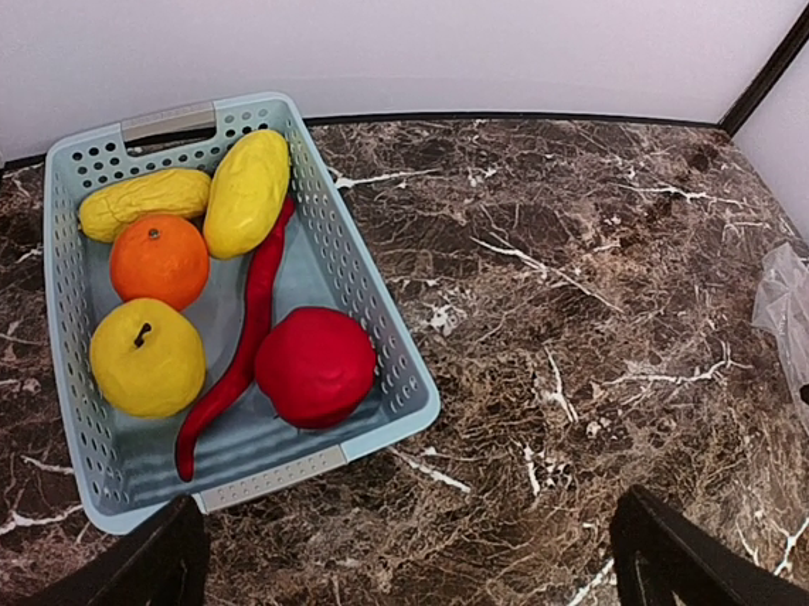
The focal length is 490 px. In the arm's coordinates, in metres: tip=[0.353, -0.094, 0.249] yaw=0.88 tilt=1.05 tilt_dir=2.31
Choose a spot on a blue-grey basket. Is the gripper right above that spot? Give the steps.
Blue-grey basket: pixel (250, 456)
Spot straight below the gripper: (326, 554)
Gap right in the image ≈ -0.055 m
Gap up in the image ≈ 0.061 m
Image right, in the arm's axes = (cos(yaw), sin(yaw)) = (cos(0.88), sin(0.88)) = (0.637, 0.771)
Image up, in the arm's axes = (-sin(yaw), cos(yaw)) = (-0.771, 0.637)
Move = gap right × image right + gap up × image up = -0.055 × (0.637, 0.771) + 0.061 × (-0.771, 0.637) = (-0.082, -0.004) m
Target = tip + move = (0.353, -0.094) + (-0.082, -0.004) = (0.271, -0.098) m
Length of the move = √((-0.082)² + (-0.004)²) = 0.082 m
Lined up (within 0.02 m)? 0.082 ≥ 0.02, so no
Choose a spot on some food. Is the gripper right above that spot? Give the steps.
Food: pixel (146, 347)
Spot straight below the gripper: (326, 554)
Gap right in the image ≈ -0.121 m
Gap up in the image ≈ 0.105 m
Image right, in the arm's axes = (cos(yaw), sin(yaw)) = (cos(0.88), sin(0.88)) = (0.637, 0.771)
Image up, in the arm's axes = (-sin(yaw), cos(yaw)) = (-0.771, 0.637)
Move = gap right × image right + gap up × image up = -0.121 × (0.637, 0.771) + 0.105 × (-0.771, 0.637) = (-0.158, -0.026) m
Target = tip + move = (0.353, -0.094) + (-0.158, -0.026) = (0.195, -0.120) m
Length of the move = √((-0.158)² + (-0.026)²) = 0.160 m
Lined up (within 0.02 m)? 0.160 ≥ 0.02, so no
